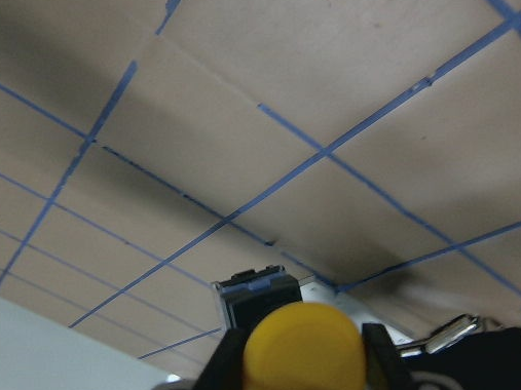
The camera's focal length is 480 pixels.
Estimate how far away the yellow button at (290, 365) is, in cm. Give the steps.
Physical span ≈ 3.6 cm
Edges: (244, 365), (365, 365)
Span in the image = 365 - 244 = 121 px
Distance from the camera = focal length × physical span / span in the image = 480 × 3.6 / 121 = 14.3 cm
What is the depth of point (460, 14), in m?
0.412
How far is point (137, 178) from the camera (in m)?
0.727
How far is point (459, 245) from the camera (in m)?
0.672
